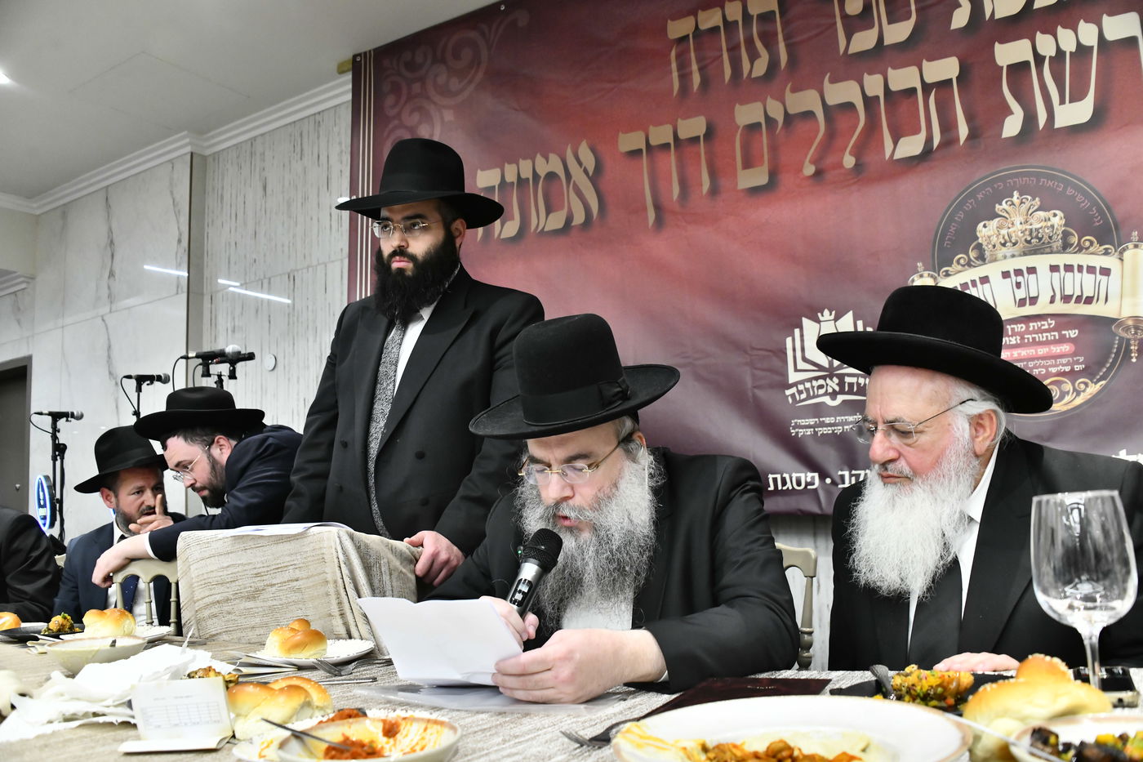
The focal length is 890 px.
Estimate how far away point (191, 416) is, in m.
2.433
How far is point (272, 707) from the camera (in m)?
0.810
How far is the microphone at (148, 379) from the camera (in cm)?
380.0
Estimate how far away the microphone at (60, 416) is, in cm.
400.0
